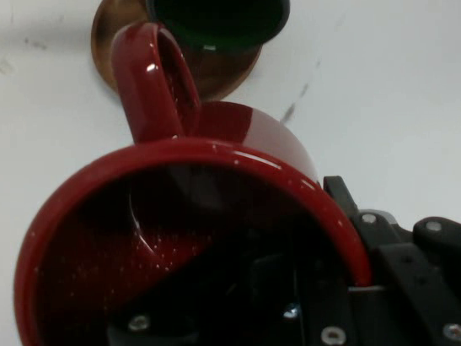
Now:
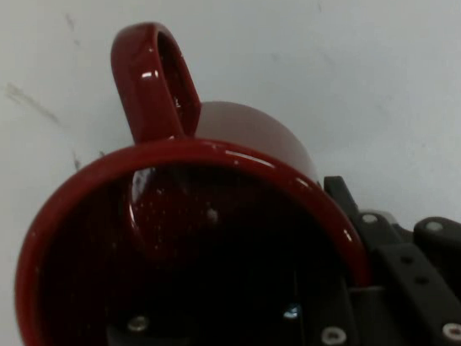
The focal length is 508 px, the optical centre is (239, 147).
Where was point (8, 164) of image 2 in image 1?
hidden
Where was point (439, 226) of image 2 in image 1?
on the gripper
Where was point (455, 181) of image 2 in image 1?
hidden
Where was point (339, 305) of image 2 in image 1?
on the gripper
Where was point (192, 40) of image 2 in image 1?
hidden
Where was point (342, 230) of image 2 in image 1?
moved
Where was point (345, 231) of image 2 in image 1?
moved
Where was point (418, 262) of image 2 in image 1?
on the gripper
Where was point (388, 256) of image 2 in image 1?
on the gripper
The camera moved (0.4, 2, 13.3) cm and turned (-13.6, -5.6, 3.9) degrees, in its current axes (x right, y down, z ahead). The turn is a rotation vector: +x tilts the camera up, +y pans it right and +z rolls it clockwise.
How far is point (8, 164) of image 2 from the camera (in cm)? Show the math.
Same point in image 1: hidden, so can't triangulate
Estimated depth ~ 27.2 cm
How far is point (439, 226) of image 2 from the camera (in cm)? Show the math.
Same point in image 1: it moves with the camera, so can't triangulate
Estimated depth ~ 14.1 cm
